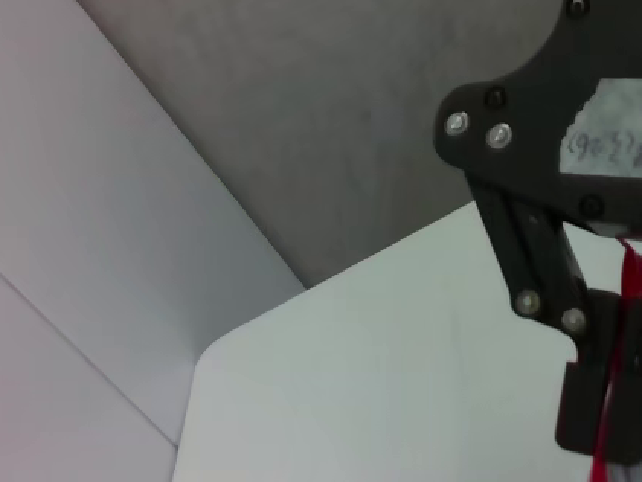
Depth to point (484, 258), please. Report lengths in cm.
About 65.8 cm
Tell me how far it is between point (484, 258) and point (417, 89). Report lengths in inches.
About 14.0 in
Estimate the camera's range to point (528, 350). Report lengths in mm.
About 560 mm
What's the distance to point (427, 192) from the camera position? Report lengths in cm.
About 104.3 cm
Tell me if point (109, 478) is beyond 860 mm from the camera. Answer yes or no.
No
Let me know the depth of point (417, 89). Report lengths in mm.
About 970 mm
